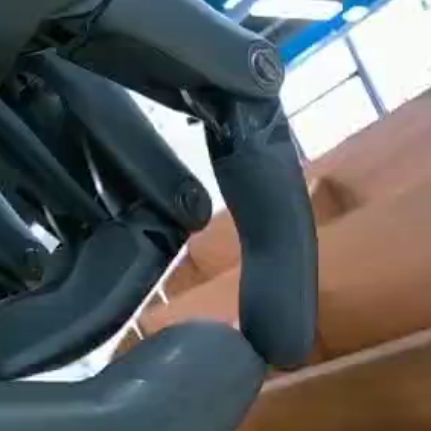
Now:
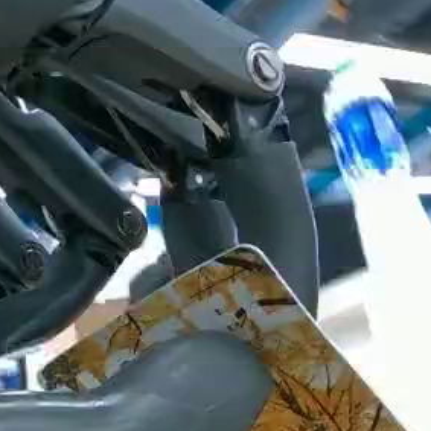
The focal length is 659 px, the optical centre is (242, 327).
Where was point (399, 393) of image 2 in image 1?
hidden
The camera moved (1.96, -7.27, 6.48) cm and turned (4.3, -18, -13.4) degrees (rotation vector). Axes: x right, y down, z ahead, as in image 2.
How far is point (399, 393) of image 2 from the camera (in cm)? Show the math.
In image 1: hidden, so can't triangulate
Depth ≈ 49.8 cm
